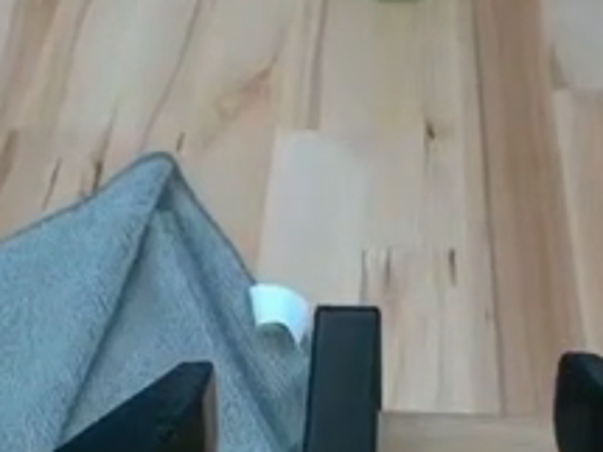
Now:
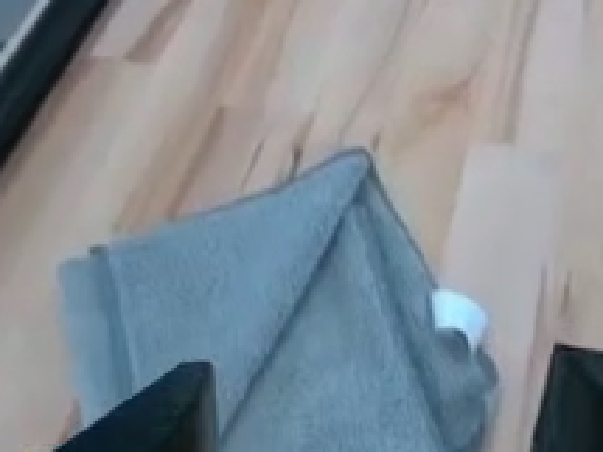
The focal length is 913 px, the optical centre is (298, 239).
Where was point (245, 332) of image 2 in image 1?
[55, 360]
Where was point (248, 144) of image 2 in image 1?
[45, 164]
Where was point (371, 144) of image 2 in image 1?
[174, 147]
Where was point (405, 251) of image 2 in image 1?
[218, 250]
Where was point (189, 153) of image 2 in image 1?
out of view
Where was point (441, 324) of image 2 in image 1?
[262, 319]
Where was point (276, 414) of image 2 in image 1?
hidden
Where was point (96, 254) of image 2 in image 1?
out of view
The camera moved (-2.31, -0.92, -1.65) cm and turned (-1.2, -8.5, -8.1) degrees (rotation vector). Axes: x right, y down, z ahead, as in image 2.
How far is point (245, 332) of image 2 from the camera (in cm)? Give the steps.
Match in image 1: (55, 360)
Lens distortion: small
Without the rotation = (55, 360) rotated by (1.2, 8.5, 8.1) degrees = (183, 312)
Disparity in x = 183 - 245 = -62 px
Pixels from centre = 183 - 298 = -115 px
Depth = (focal length * move right - pixels from centre * move ahead) / disparity = (913 * (-2.31) - (-115) * (-1.65)) / (-62) = (-2109.03 - 189.75) / (-62) = -2298.78 / (-62) = 37.1 cm
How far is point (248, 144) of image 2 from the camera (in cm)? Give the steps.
Match in image 1: (45, 164)
Lens distortion: small
Without the rotation = (45, 164) rotated by (1.2, 8.5, 8.1) degrees = (199, 123)
Disparity in x = 199 - 248 = -49 px
Pixels from centre = 199 - 298 = -99 px
Depth = (focal length * move right - pixels from centre * move ahead) / disparity = (913 * (-2.31) - (-99) * (-1.65)) / (-49) = (-2109.03 - 163.35) / (-49) = -2272.38 / (-49) = 46.4 cm
